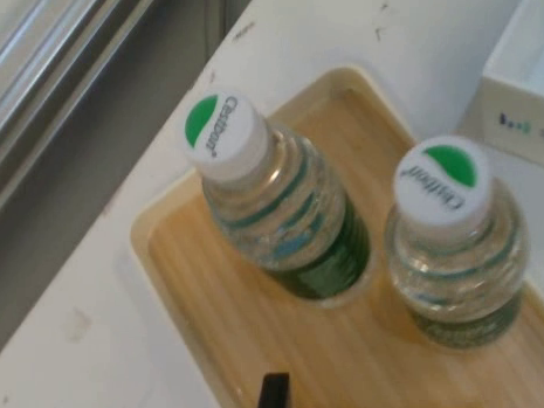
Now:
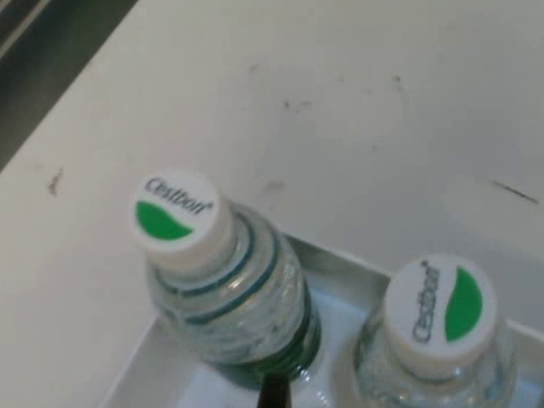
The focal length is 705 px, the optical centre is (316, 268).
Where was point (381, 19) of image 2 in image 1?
out of view
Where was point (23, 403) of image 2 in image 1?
[418, 17]
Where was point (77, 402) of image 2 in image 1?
[469, 12]
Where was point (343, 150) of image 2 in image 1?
out of view
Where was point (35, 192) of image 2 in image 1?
out of view
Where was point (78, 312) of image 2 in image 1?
out of view
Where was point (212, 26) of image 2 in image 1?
out of view
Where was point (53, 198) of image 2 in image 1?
out of view
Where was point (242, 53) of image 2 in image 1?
out of view
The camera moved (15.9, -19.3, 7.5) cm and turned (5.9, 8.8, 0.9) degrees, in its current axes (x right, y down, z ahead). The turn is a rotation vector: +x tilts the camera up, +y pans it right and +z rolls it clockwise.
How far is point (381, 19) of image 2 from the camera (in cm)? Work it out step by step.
Same point in image 1: out of view, so can't triangulate
Depth ≈ 46.9 cm
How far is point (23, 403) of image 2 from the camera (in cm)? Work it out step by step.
Same point in image 1: (418, 17)
Lens distortion: small
Without the rotation = (418, 17) rotated by (-5.9, -8.8, -0.9) degrees = (304, 98)
Shift in y = 98 − 403 = -305 px
Pixels from centre = 98 − 268 = -170 px
Depth = (focal length × move down − pixels from centre × move ahead) / shift = (705 × (-19.3) − (-170) × 7.5) / (-305) = (-13606.5 − (-1275)) / (-305) = -12331.5 / (-305) = 40.4 cm
